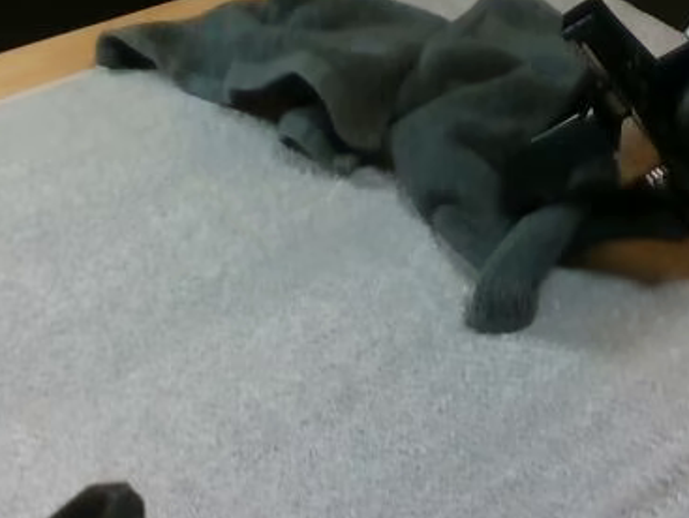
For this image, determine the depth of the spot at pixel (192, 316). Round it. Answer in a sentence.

The spot at pixel (192, 316) is at a depth of 58 centimeters.

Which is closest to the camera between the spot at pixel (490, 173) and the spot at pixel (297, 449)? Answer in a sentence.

Comparing the spot at pixel (490, 173) with the spot at pixel (297, 449), the nearer to the camera is the spot at pixel (297, 449).

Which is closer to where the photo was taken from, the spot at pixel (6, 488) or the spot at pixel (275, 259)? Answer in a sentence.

The nearer to the camera, of the spot at pixel (6, 488) and the spot at pixel (275, 259), is the spot at pixel (6, 488).

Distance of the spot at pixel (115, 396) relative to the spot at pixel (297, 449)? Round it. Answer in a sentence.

The distance separating the spot at pixel (297, 449) and the spot at pixel (115, 396) is roughly 9 centimeters.

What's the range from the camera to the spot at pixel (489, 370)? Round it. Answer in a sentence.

The spot at pixel (489, 370) is at a depth of 55 centimeters.

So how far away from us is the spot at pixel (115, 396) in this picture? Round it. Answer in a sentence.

The estimated depth of the spot at pixel (115, 396) from the camera is 54 centimeters.

